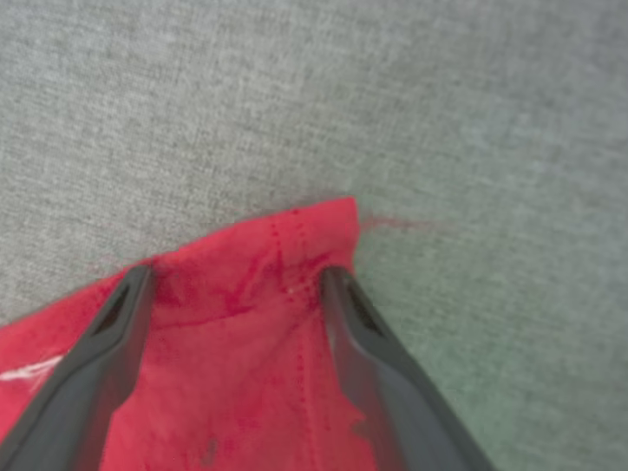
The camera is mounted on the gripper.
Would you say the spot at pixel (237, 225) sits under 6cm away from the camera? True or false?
False
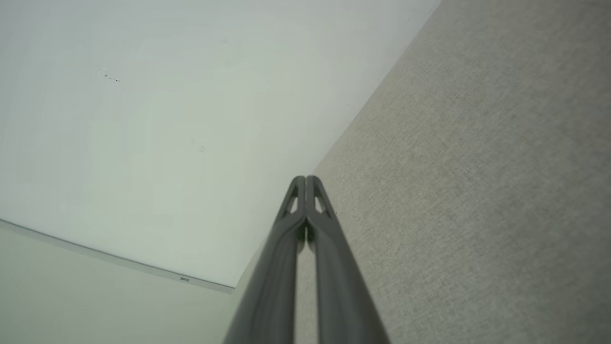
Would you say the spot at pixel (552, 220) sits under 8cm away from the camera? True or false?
False
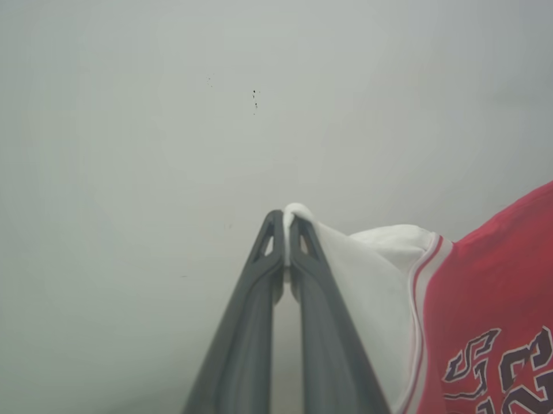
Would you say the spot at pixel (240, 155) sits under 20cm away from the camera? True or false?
False
